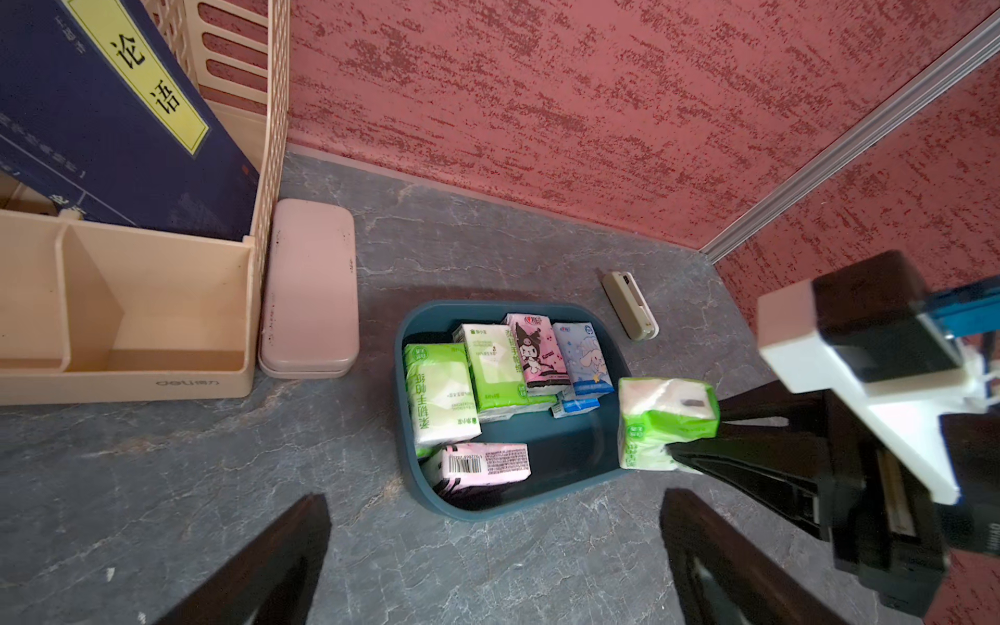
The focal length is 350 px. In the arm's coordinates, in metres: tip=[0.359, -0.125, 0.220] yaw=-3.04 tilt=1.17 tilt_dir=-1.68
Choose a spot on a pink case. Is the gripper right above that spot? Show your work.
Pink case: pixel (310, 341)
Where the gripper would land: (362, 563)
Error right in the picture ≈ -0.073 m
Error up in the picture ≈ 0.132 m
Picture right, in the arm's axes = (cos(yaw), sin(yaw)) = (cos(-3.04), sin(-3.04)) = (-0.995, -0.101)
Picture up, in the arm's axes = (-sin(yaw), cos(yaw)) = (0.101, -0.995)
Move = error right × picture right + error up × picture up = -0.073 × (-0.995, -0.101) + 0.132 × (0.101, -0.995) = (0.086, -0.124) m
Goal = tip + move = (0.359, -0.125) + (0.086, -0.124) = (0.445, -0.249) m
Length of the move = √(0.086² + (-0.124)²) = 0.151 m
Lined up (within 0.02 m)? 0.151 ≥ 0.02, so no
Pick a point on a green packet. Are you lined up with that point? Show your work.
Green packet: pixel (668, 407)
Where the gripper would land: (362, 563)
Error right in the picture ≈ 0.123 m
Error up in the picture ≈ 0.061 m
Picture right, in the arm's axes = (cos(yaw), sin(yaw)) = (cos(-3.04), sin(-3.04)) = (-0.995, -0.101)
Picture up, in the arm's axes = (-sin(yaw), cos(yaw)) = (0.101, -0.995)
Move = error right × picture right + error up × picture up = 0.123 × (-0.995, -0.101) + 0.061 × (0.101, -0.995) = (-0.116, -0.073) m
Goal = tip + move = (0.359, -0.125) + (-0.116, -0.073) = (0.243, -0.198) m
Length of the move = √((-0.116)² + (-0.073)²) = 0.137 m
Lined up (within 0.02 m)? 0.137 ≥ 0.02, so no
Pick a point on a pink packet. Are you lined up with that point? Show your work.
Pink packet: pixel (547, 378)
Where the gripper would land: (362, 563)
Error right in the picture ≈ 0.127 m
Error up in the picture ≈ 0.133 m
Picture right, in the arm's axes = (cos(yaw), sin(yaw)) = (cos(-3.04), sin(-3.04)) = (-0.995, -0.101)
Picture up, in the arm's axes = (-sin(yaw), cos(yaw)) = (0.101, -0.995)
Move = error right × picture right + error up × picture up = 0.127 × (-0.995, -0.101) + 0.133 × (0.101, -0.995) = (-0.113, -0.145) m
Goal = tip + move = (0.359, -0.125) + (-0.113, -0.145) = (0.246, -0.270) m
Length of the move = √((-0.113)² + (-0.145)²) = 0.184 m
Lined up (within 0.02 m)? 0.184 ≥ 0.02, so no
